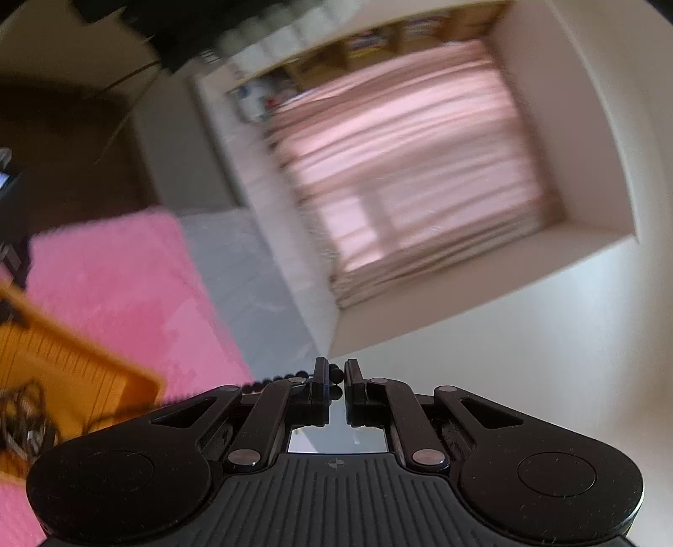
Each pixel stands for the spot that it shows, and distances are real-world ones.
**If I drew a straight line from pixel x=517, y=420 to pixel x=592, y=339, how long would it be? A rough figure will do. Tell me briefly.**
roughly 6 ft

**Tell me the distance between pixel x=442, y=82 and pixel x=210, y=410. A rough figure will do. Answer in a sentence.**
I'd say 7 ft.

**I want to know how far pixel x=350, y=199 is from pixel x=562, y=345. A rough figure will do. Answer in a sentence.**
It's about 5 ft.

